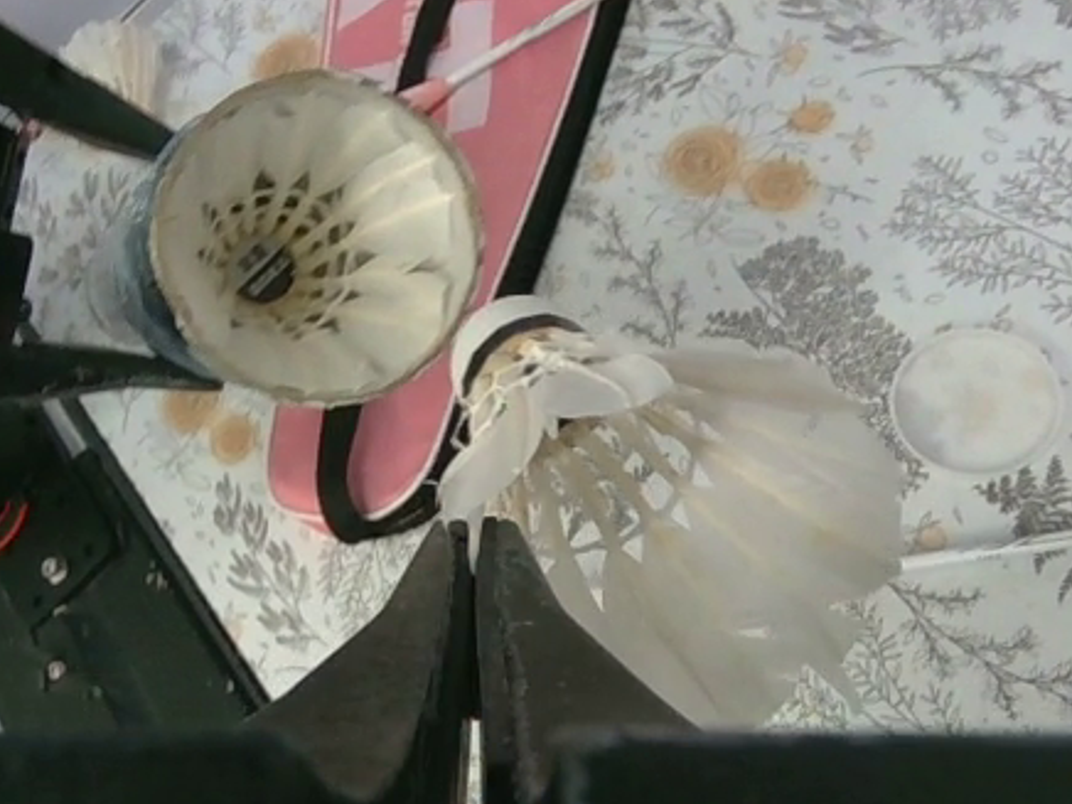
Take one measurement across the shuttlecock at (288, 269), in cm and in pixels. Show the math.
Real size ≈ 6.7 cm
Opposite edges: (232, 382), (378, 90)
Size in pixels = √((378 − 232)² + (382 − 90)²) = 326 px
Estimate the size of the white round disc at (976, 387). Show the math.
Real size ≈ 6.3 cm
Opposite edges: (976, 330), (976, 475)
Size in pixels = 475 − 330 = 145 px
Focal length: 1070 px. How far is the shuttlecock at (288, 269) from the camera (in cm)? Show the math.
Depth = focal length × real size ÷ size in pixels = 1070 × 6.7 ÷ 326 = 22.0 cm
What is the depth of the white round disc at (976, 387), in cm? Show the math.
Depth = focal length × real size ÷ size in pixels = 1070 × 6.3 ÷ 145 = 46.5 cm
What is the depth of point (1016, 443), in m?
0.43
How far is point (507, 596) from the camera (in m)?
0.11
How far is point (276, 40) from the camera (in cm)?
66.7
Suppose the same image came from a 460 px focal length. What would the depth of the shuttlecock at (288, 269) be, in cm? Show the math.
Depth = focal length × real size ÷ size in pixels = 460 × 6.7 ÷ 326 = 9.5 cm
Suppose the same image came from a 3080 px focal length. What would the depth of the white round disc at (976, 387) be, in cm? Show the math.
Depth = focal length × real size ÷ size in pixels = 3080 × 6.3 ÷ 145 = 133.8 cm
